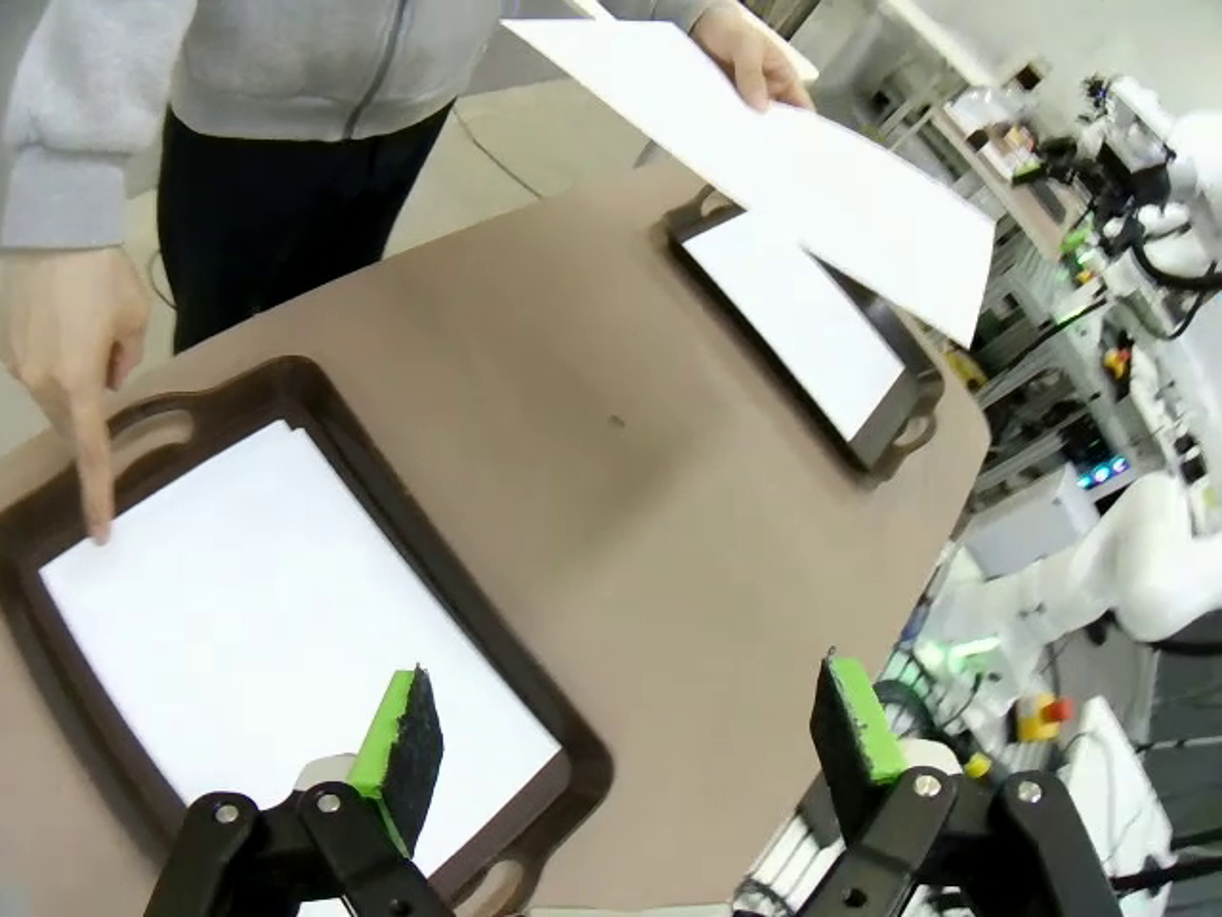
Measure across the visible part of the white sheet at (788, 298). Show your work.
Actual size ~ 30.1 cm
Edge pixels: (725, 222), (877, 405)
Apparent size = sqrt((877 - 725)**2 + (405 - 222)**2) = 238 px
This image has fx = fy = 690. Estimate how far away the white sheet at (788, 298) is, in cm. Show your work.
Distance from the camera = focal length * actual size / apparent size = 690 * 30.1 / 238 = 87.3 cm
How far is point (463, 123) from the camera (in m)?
2.127
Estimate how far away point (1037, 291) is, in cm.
188.5
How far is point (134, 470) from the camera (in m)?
0.398
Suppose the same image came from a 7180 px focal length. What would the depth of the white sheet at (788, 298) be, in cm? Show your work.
Distance from the camera = focal length * actual size / apparent size = 7180 * 30.1 / 238 = 908.1 cm
